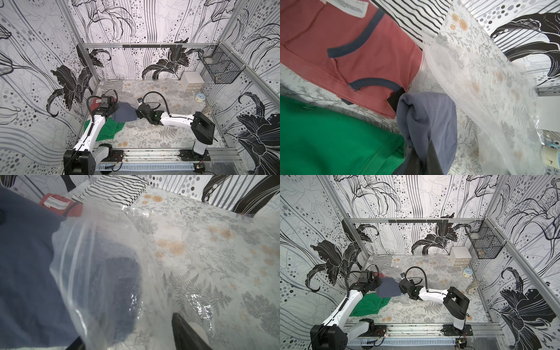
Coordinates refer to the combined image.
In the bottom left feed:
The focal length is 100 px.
To point right at the white valve disc located at column 197, row 328, I need to shift 11.4 cm to the right and 10.7 cm down.
For the fingertips to be even with the white valve disc located at column 197, row 328, the arm must advance 5.8 cm.
